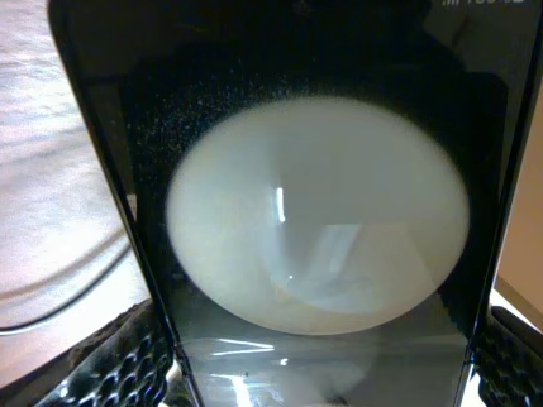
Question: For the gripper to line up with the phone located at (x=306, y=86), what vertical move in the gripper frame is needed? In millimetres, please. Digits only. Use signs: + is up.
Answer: 57

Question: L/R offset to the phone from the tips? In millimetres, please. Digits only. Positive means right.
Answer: -3

